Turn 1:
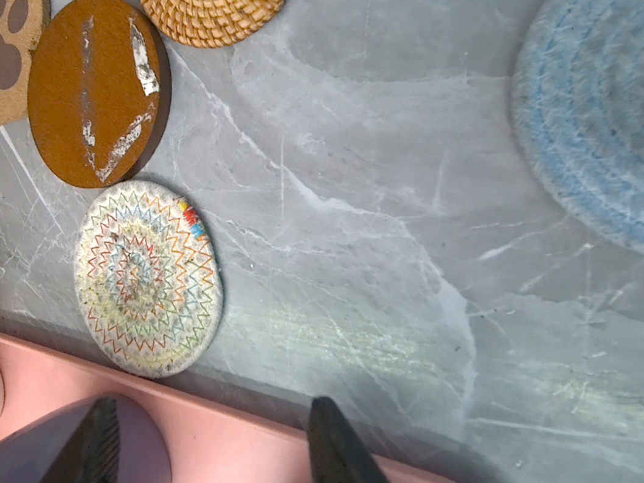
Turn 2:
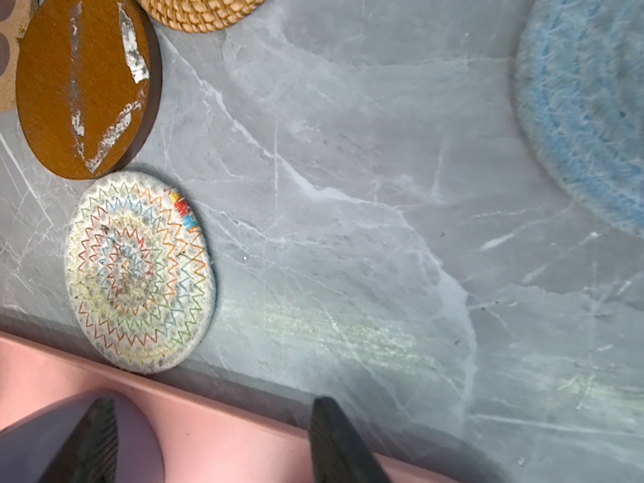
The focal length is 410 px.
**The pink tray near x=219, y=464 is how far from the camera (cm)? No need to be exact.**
About 22 cm

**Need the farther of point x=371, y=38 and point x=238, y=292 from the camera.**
Point x=238, y=292

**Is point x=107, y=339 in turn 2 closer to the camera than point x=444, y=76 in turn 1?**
Nope

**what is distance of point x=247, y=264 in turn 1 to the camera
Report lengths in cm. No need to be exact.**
About 21 cm

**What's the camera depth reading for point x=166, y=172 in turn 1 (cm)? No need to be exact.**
About 22 cm

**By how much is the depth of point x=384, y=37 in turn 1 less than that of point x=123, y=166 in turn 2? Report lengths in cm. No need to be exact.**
3 cm

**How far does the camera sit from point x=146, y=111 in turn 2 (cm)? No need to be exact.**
About 20 cm

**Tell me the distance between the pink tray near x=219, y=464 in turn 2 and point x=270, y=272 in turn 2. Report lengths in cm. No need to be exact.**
About 10 cm

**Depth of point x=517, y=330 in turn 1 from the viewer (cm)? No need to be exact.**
About 19 cm

